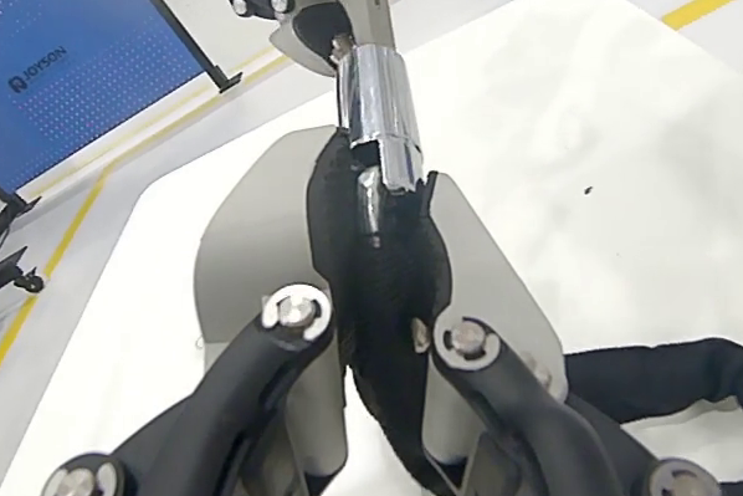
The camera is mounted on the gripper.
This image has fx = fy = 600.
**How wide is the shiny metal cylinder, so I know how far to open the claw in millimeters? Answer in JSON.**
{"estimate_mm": 16}

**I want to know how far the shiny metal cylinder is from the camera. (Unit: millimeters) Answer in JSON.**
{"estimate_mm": 125}

